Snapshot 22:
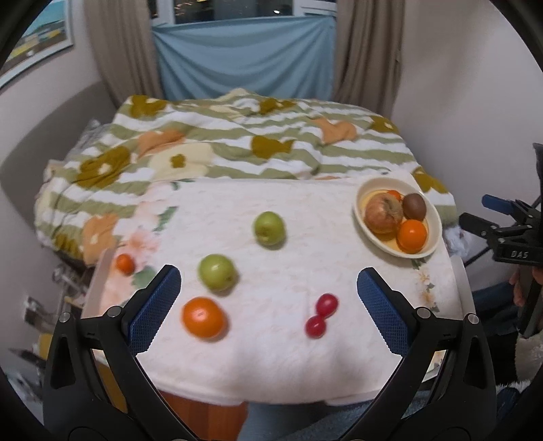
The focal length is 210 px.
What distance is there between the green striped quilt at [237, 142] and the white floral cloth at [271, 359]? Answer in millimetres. About 767 millimetres
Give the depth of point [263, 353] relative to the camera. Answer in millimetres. About 228 millimetres
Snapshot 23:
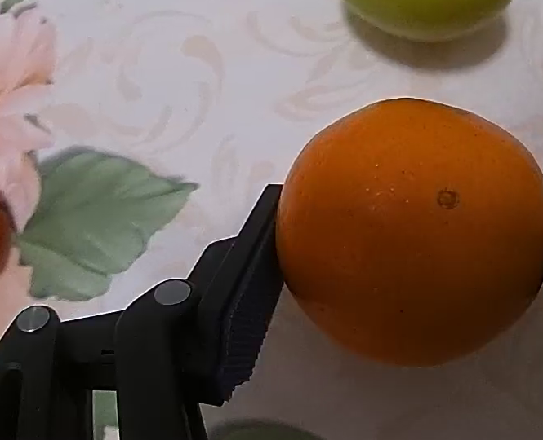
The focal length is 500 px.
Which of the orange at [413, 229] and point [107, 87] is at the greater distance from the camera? Point [107, 87]
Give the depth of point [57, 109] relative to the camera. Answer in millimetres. About 167 millimetres
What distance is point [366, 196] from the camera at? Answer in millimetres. About 85 millimetres
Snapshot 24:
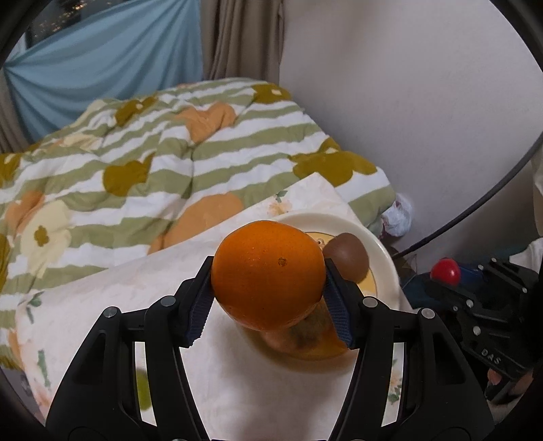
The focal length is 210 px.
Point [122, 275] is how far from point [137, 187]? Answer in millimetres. About 307 millimetres
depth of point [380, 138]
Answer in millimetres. About 683 millimetres
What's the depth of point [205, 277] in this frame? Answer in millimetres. About 93 millimetres
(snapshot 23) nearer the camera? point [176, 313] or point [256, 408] Point [176, 313]
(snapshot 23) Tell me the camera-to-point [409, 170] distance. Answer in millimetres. About 84 millimetres
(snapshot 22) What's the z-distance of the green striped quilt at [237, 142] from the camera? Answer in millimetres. About 817 millimetres
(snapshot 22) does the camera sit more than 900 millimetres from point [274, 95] Yes
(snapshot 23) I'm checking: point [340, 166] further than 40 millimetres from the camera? Yes
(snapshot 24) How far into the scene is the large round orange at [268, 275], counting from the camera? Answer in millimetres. About 81 millimetres
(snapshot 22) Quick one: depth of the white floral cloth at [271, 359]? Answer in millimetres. About 222 millimetres
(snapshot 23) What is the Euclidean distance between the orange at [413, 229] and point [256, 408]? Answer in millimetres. About 84 millimetres
